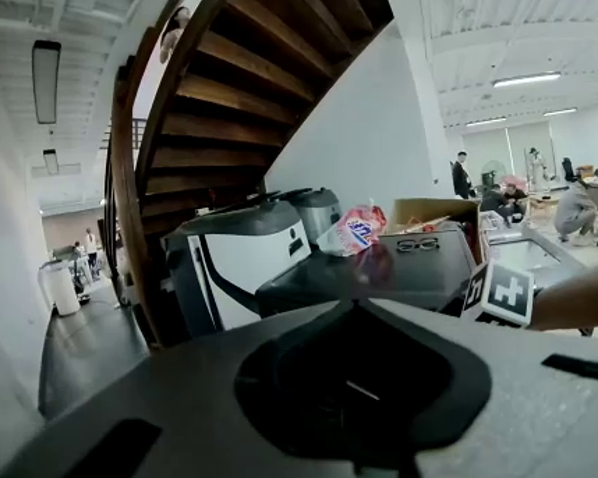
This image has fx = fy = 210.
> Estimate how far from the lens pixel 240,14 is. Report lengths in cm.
72.7 centimeters.
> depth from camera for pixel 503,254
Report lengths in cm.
89.5 centimeters.
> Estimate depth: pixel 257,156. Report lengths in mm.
2076 millimeters.
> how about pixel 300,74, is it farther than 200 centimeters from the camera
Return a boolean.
False
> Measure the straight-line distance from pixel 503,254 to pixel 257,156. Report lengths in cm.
223.7 centimeters.
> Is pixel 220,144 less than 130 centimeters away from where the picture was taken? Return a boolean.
False
